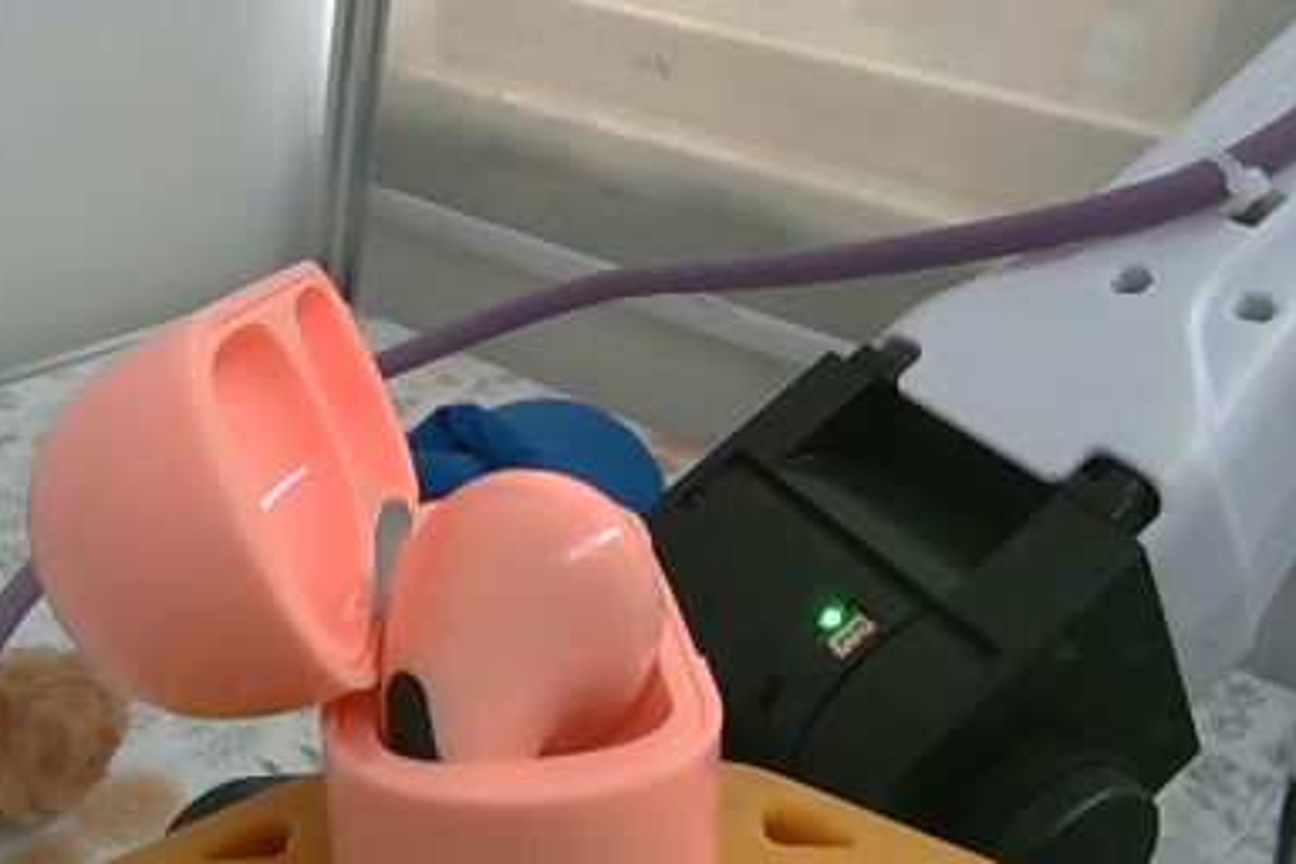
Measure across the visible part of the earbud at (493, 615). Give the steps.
Physical size ≈ 1.5 cm
Endpoints: (389, 615), (663, 615)
Apparent size = 663 - 389 = 274 px
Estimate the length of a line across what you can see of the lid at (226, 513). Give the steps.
Physical size ≈ 2.1 cm
Endpoints: (147, 338), (313, 703)
Apparent size = √((313 - 147)² + (703 - 338)²) = 401 px
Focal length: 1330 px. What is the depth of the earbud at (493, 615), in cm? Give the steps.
Distance from the camera = focal length · physical size / apparent size = 1330 · 1.5 / 274 = 7.3 cm
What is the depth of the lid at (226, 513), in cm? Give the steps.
Distance from the camera = focal length · physical size / apparent size = 1330 · 2.1 / 401 = 7.0 cm
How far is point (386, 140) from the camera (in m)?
1.086
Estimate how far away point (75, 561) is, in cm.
6.8
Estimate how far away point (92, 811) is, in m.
0.497
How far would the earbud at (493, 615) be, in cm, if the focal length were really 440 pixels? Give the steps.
Distance from the camera = focal length · physical size / apparent size = 440 · 1.5 / 274 = 2.4 cm
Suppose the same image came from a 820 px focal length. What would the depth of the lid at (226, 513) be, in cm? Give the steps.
Distance from the camera = focal length · physical size / apparent size = 820 · 2.1 / 401 = 4.3 cm
